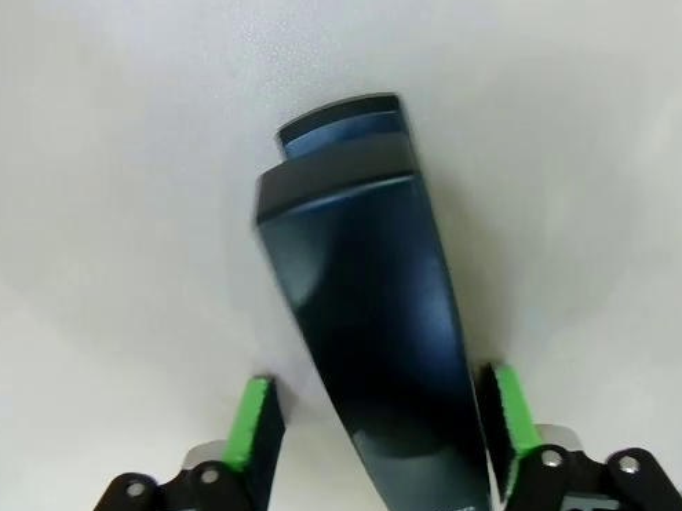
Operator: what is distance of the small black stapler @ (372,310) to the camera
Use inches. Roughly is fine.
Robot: 3 inches.
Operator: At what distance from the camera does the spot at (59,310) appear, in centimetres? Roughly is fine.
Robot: 15 centimetres.
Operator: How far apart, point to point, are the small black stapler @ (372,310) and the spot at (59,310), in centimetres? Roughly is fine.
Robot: 12 centimetres.
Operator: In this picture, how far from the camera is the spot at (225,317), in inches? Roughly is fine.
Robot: 6 inches.
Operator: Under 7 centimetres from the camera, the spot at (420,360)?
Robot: Nope.
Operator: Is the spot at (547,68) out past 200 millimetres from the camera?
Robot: Nope.
